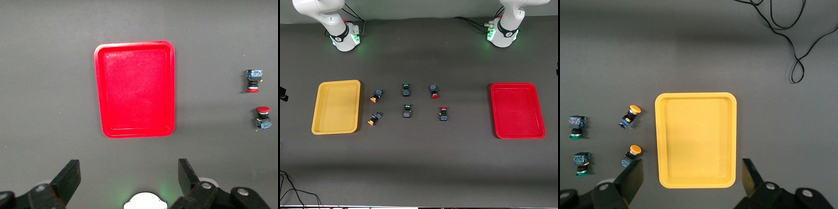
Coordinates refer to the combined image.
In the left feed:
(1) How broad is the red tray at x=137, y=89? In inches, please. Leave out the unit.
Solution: 10.6
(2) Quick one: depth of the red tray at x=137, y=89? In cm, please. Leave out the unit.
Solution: 60.6
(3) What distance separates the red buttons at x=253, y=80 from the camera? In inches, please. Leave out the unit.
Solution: 22.4
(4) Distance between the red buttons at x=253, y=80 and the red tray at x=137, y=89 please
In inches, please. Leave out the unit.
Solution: 15.7
